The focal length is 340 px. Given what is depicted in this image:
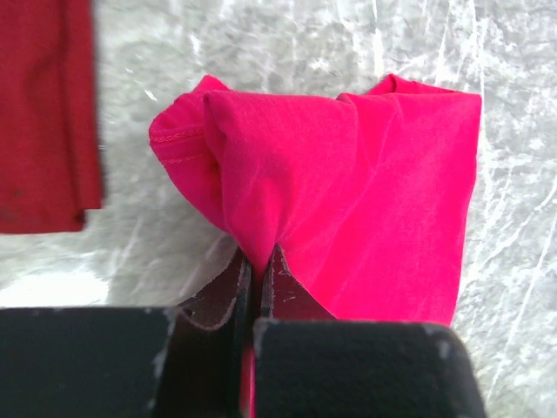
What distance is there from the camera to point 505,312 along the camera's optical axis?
36.3cm

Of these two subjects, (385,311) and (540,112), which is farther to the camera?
(540,112)

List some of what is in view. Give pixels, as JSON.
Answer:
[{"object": "pink t-shirt", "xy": [348, 192]}]

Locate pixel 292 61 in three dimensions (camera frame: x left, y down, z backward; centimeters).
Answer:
(-1.0, -9.8, -22.1)

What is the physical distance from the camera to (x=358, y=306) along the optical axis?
0.867ft

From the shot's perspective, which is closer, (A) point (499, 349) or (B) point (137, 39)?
(B) point (137, 39)

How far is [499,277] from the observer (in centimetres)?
34.8

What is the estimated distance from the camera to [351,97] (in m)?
0.223

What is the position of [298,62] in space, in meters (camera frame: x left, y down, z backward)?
(-0.014, -0.098, -0.223)

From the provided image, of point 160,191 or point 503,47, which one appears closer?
point 160,191

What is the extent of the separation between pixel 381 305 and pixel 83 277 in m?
0.216

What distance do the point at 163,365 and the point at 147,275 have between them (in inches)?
7.47

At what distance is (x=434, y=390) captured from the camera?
29 millimetres

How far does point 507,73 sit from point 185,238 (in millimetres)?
309

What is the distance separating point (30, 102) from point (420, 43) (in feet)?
0.844

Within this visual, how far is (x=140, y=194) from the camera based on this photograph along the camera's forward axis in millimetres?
200

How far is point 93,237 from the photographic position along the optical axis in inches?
7.66

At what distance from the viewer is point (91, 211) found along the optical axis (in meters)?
0.192
